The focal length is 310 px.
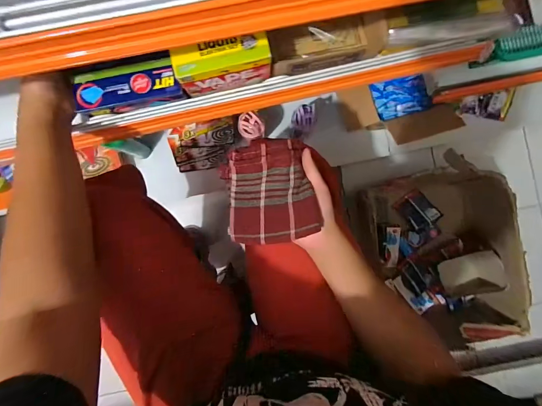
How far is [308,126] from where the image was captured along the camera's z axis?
0.712m

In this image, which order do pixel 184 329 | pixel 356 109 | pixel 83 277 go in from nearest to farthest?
pixel 83 277 < pixel 184 329 < pixel 356 109

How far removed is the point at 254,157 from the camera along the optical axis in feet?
1.275

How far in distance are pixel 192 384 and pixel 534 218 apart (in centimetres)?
115.0

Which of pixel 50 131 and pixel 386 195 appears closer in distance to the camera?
pixel 50 131

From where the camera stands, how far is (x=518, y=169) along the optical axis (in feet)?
3.319

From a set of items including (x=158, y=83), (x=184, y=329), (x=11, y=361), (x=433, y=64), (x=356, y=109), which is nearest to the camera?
(x=11, y=361)

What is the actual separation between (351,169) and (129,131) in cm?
66.0

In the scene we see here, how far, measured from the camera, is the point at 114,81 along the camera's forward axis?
378mm

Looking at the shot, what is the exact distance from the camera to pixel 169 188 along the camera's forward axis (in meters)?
0.921

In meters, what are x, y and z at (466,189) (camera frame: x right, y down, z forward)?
(0.530, -0.038, 0.838)

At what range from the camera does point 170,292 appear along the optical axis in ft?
1.401

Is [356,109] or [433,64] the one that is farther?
[356,109]

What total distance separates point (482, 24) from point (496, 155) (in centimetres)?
83.4

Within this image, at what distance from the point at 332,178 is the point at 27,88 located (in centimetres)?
47.0

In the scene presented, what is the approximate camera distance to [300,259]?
17.05 inches

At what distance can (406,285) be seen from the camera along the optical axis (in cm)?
92.8

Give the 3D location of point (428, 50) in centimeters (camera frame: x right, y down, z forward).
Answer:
(21.9, -21.2, 42.1)

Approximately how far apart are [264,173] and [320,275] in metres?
0.157

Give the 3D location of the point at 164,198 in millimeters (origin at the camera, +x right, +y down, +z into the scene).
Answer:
(-319, -13, 923)

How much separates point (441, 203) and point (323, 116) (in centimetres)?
42.7

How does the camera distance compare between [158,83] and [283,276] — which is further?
[283,276]

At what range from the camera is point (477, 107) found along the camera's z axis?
0.850 m
